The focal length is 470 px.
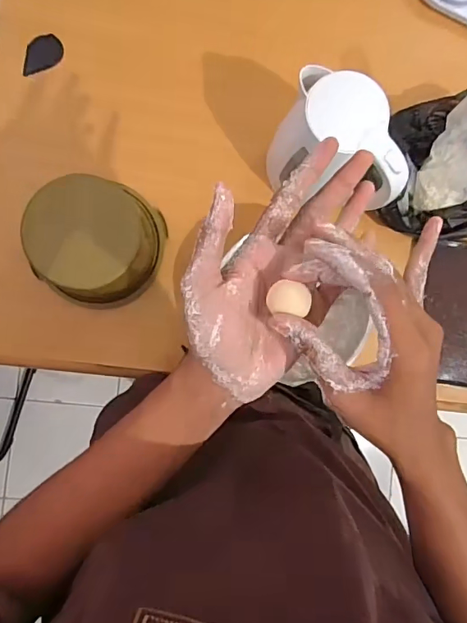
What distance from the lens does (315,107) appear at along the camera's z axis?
570 millimetres

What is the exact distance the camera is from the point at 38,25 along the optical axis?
741 mm

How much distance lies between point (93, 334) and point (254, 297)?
498mm

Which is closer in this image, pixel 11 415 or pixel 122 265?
pixel 122 265

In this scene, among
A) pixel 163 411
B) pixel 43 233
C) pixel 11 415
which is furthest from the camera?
pixel 11 415

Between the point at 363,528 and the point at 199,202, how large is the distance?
24.10 inches

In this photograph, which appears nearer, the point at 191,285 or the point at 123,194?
the point at 191,285

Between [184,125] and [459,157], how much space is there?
1.448 feet

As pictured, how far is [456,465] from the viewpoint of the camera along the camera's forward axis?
1.093 ft

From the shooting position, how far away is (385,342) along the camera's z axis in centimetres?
26.8

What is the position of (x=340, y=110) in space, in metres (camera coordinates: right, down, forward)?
(0.132, -0.248, 0.569)

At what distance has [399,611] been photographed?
28.6 centimetres

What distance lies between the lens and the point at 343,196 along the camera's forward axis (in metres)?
0.323

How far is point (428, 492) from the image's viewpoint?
316 millimetres

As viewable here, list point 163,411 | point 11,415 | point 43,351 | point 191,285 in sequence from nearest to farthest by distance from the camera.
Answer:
point 191,285
point 163,411
point 43,351
point 11,415

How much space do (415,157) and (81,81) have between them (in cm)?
55.1

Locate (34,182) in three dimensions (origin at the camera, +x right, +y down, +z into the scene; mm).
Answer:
(-308, -200, 736)

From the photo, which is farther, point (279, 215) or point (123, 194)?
point (123, 194)

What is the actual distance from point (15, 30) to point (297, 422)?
73.2 cm

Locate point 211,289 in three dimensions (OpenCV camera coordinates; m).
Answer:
(-0.014, -0.014, 0.295)

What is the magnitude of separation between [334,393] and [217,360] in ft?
0.252

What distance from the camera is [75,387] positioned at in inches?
56.13

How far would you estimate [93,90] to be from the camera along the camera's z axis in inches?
29.55
